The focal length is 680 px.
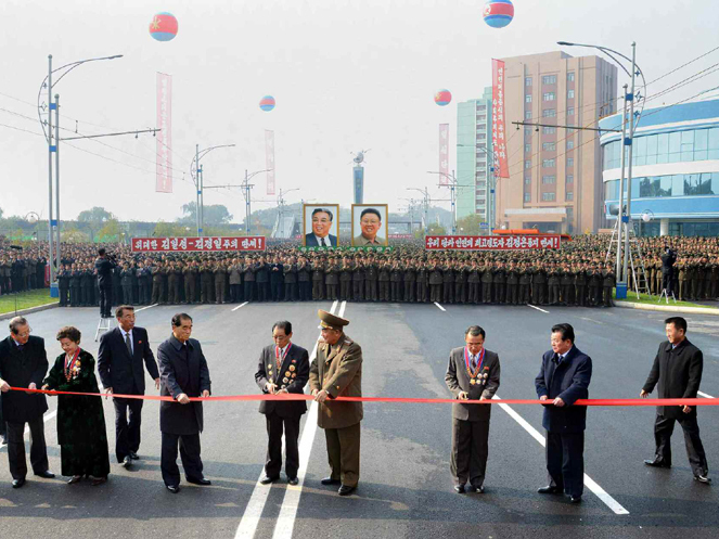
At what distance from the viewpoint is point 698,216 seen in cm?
6098

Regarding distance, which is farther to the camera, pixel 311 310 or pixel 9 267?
pixel 9 267

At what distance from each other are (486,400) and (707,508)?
220 cm

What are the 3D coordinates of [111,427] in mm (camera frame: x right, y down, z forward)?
(-3196, 2039, 8820)

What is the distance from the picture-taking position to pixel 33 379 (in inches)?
280

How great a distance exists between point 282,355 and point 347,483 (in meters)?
1.42

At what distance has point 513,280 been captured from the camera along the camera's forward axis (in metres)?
25.0

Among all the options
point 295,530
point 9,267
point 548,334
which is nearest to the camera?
point 295,530

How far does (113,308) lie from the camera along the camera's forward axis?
24075mm

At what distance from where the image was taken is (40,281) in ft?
103

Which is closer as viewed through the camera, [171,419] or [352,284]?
[171,419]

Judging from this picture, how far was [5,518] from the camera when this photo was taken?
239 inches

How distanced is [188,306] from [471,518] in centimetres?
2002

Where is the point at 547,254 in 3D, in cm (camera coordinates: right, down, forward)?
(918, -74, 3324)

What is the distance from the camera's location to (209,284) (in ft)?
84.9

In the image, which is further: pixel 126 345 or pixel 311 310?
pixel 311 310

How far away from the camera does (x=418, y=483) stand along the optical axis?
689 cm

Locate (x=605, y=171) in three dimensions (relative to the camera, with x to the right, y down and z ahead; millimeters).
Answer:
(25886, -10258, 71381)

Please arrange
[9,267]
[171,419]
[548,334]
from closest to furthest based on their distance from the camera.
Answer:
[171,419], [548,334], [9,267]

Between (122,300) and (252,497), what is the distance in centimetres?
2028

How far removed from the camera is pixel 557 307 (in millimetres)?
24525

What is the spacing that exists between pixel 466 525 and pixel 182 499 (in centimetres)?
268

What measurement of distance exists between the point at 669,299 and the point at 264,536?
2396cm
